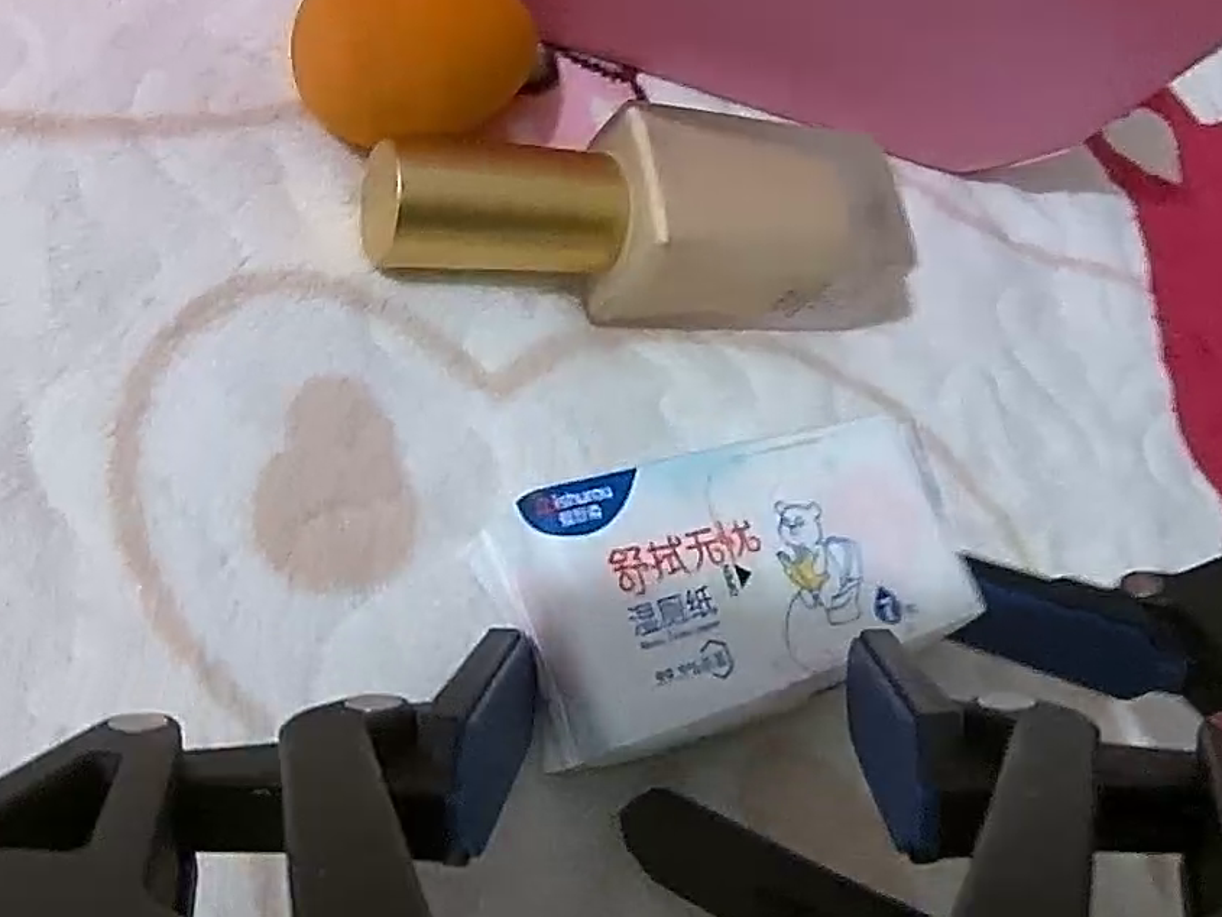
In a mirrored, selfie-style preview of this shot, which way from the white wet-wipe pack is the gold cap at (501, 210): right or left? right
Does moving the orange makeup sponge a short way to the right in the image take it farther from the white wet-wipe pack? no
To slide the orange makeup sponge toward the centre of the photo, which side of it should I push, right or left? left
